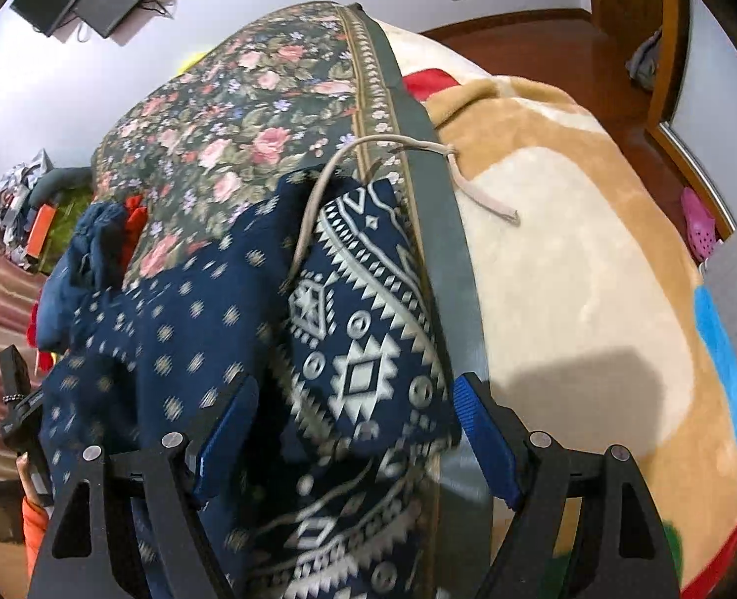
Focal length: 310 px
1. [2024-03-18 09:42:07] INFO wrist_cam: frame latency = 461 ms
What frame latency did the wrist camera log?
The logged frame latency was 461 ms.
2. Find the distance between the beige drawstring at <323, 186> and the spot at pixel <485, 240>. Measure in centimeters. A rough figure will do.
About 11 cm.
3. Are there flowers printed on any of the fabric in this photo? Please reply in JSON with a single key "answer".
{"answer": "yes"}
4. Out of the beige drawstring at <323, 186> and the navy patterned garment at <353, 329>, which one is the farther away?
I'd go with the beige drawstring.
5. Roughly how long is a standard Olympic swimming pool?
50 metres
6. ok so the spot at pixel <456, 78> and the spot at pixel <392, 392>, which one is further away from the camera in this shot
The spot at pixel <456, 78> lies farther out.
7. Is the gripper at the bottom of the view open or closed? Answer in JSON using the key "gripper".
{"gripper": "open"}
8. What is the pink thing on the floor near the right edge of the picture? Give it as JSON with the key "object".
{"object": "clog shoe"}
